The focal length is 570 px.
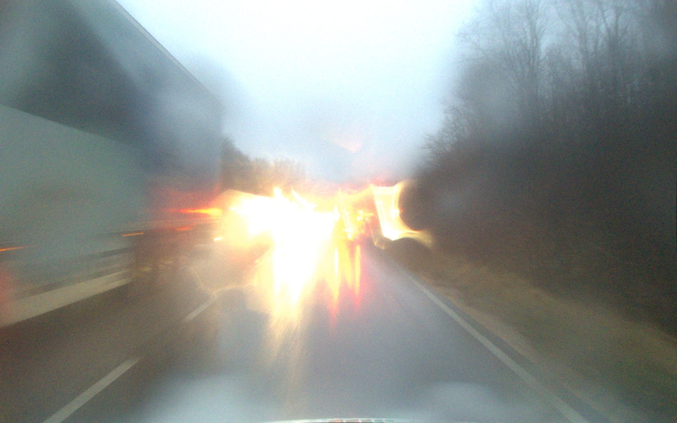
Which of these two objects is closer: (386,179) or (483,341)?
(483,341)

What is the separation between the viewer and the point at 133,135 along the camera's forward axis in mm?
8027

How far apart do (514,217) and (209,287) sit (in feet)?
45.9

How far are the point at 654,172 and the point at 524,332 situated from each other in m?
7.59

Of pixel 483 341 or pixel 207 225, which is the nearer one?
pixel 483 341

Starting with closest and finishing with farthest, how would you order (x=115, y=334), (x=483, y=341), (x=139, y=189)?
(x=115, y=334) → (x=483, y=341) → (x=139, y=189)

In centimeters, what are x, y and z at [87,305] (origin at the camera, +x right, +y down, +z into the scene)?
(-292, 105, 646)

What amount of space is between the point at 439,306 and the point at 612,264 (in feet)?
18.4

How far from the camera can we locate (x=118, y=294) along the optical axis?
25.7 ft

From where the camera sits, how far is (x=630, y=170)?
43.1 feet

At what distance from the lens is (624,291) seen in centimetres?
1327

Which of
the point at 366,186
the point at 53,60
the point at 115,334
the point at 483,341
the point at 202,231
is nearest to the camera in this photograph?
the point at 53,60

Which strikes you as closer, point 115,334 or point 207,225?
point 115,334

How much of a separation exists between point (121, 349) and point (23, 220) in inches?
73.9

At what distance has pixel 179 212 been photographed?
10.3m

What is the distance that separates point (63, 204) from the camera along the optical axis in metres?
5.87

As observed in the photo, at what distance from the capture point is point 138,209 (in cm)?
827

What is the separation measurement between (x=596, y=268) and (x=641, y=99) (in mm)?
4880

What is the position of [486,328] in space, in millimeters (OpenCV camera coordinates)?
(2002, 1607, 7994)

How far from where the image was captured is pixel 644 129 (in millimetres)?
13057

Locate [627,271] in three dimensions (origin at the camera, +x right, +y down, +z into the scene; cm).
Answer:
(638, 136, 1282)

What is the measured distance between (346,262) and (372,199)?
148 ft

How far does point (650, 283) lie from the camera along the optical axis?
506 inches
